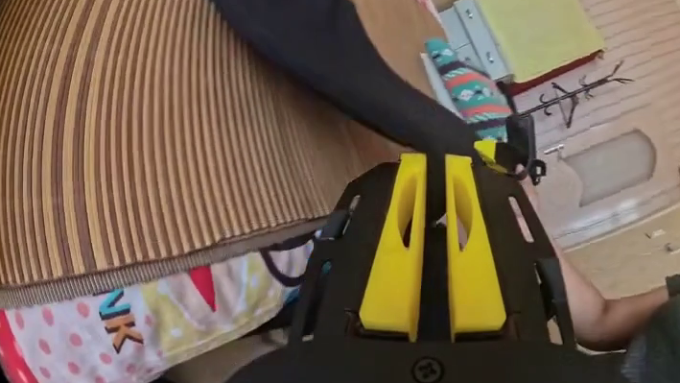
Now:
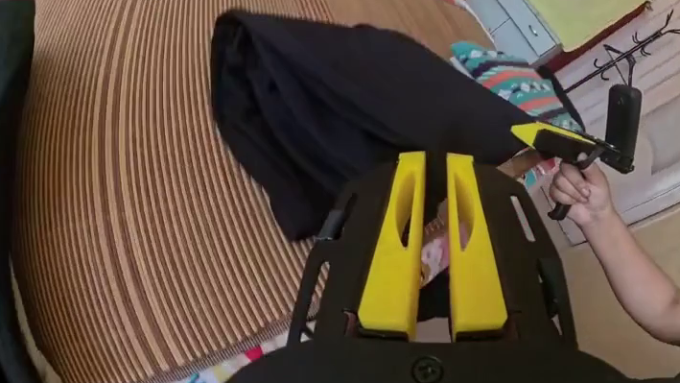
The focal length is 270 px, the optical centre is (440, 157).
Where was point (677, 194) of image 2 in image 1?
[601, 227]
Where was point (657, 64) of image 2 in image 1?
[598, 107]
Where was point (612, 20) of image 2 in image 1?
[564, 62]
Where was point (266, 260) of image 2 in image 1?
[236, 162]
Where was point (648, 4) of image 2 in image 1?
[601, 53]
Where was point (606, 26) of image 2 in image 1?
[557, 66]
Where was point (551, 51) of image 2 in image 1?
[503, 79]
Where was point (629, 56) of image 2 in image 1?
[573, 96]
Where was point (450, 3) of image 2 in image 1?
[425, 10]
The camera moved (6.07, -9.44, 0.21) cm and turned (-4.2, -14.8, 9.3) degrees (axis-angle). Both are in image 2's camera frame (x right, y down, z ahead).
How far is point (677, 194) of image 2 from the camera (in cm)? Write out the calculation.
Same point in image 1: (601, 227)
Lens distortion: too large to triangulate
Depth ≈ 184.2 cm
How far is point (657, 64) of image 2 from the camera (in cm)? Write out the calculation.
Same point in image 1: (598, 107)
Lens distortion: too large to triangulate
Depth ≈ 177.5 cm
